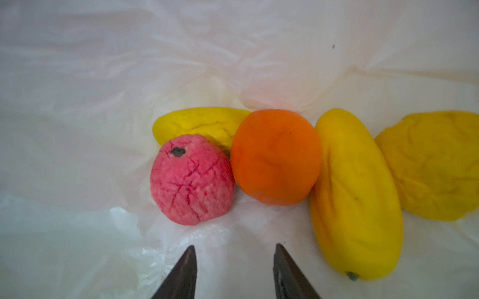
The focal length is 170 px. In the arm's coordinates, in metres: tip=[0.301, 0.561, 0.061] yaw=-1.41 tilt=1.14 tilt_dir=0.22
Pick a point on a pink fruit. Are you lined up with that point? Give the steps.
Pink fruit: pixel (192, 181)
Spot straight below the gripper: (240, 266)
Gap right in the picture ≈ -0.029 m
Gap up in the picture ≈ 0.043 m
Picture right, in the arm's axes = (cos(yaw), sin(yaw)) = (cos(-1.41), sin(-1.41)) = (0.160, -0.987)
Picture up, in the arm's axes = (-sin(yaw), cos(yaw)) = (0.987, 0.160)
Move = gap right × picture right + gap up × picture up = -0.029 × (0.160, -0.987) + 0.043 × (0.987, 0.160) = (0.038, 0.036) m
Target = tip + move = (0.301, 0.561) + (0.038, 0.036) = (0.339, 0.597) m
Distance to move = √(0.038² + 0.036²) = 0.052 m
Lined up (within 0.02 m)? 0.052 ≥ 0.02, so no
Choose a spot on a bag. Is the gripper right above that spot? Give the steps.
Bag: pixel (77, 77)
Spot straight below the gripper: (240, 266)
Gap right in the picture ≈ -0.264 m
Gap up in the picture ≈ 0.260 m
Picture right, in the arm's axes = (cos(yaw), sin(yaw)) = (cos(-1.41), sin(-1.41)) = (0.160, -0.987)
Picture up, in the arm's axes = (-sin(yaw), cos(yaw)) = (0.987, 0.160)
Move = gap right × picture right + gap up × picture up = -0.264 × (0.160, -0.987) + 0.260 × (0.987, 0.160) = (0.214, 0.302) m
Target = tip + move = (0.301, 0.561) + (0.214, 0.302) = (0.515, 0.863) m
Distance to move = √(0.214² + 0.302²) = 0.370 m
Lined up (within 0.02 m)? 0.370 ≥ 0.02, so no
